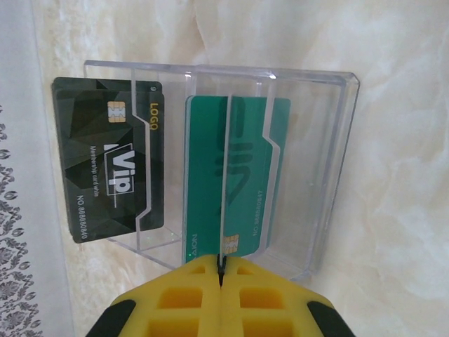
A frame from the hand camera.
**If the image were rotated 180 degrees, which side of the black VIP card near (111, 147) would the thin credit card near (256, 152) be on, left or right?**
left

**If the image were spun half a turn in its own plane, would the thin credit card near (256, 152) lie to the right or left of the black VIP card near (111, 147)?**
left

